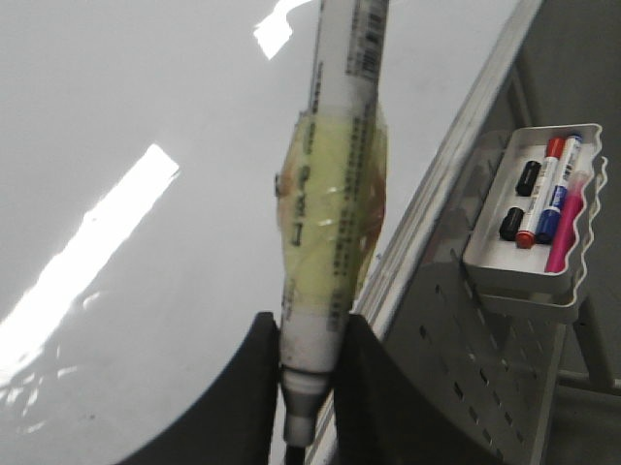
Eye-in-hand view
Prompt: Work out how far the point at [57, 277] is from the camera's viewpoint.
Response: about 232 mm

Prompt: Work out how far the point at [72, 412] is from the camera's viewpoint.
Response: about 206 mm

Prompt: Work out how far the point at [342, 67] is from the camera's viewpoint.
Response: about 111 mm

Prompt: Work out how far the point at [82, 318] is from the camera's viewpoint.
Response: about 226 mm

Prompt: Work out how far the point at [394, 125] is from the camera's viewpoint.
Response: about 327 mm

Prompt: Work out how far the point at [185, 308] is from the camera's viewpoint.
Response: about 237 mm

Prompt: distance camera the point at [470, 234]
Response: about 464 mm

